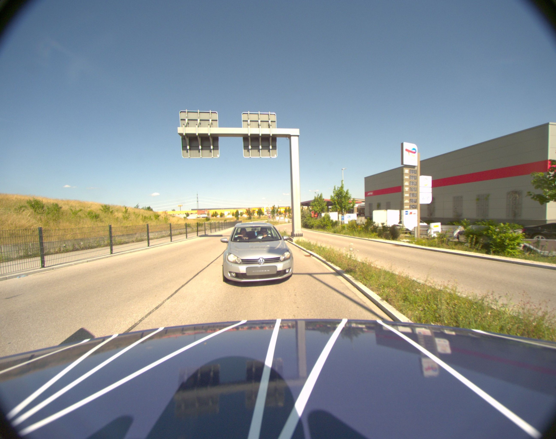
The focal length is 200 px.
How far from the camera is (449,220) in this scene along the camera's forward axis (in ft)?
79.6

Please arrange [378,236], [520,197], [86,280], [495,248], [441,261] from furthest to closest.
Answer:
[520,197] > [378,236] > [495,248] > [441,261] > [86,280]

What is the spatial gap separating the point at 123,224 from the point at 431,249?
99.0 ft

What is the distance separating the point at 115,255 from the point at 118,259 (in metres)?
0.84

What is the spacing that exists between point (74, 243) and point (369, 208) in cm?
4176

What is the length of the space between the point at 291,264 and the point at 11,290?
702 cm

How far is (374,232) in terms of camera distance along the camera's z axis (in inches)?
640

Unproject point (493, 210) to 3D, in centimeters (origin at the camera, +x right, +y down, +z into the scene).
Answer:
(2202, -119, 2001)

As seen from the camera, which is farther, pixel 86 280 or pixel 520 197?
pixel 520 197

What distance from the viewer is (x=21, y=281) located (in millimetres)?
5625

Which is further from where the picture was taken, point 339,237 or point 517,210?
point 517,210

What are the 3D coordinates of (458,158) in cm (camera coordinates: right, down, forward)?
(2122, -750, 2310)

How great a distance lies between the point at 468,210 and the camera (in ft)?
73.2

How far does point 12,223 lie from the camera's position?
1368 centimetres

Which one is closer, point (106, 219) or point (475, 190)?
point (475, 190)

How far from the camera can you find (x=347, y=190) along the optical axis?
2038 cm

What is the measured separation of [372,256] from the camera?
8.46 metres

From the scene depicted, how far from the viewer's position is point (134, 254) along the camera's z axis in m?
9.98

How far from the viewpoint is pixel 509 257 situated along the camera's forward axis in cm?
802

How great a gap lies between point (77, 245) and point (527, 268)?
20557 millimetres

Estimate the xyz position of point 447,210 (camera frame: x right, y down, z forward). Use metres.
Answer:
(21.27, -1.39, 24.65)

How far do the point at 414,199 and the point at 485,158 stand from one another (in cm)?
1603

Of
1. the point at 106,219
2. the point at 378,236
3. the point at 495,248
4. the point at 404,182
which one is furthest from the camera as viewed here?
the point at 106,219
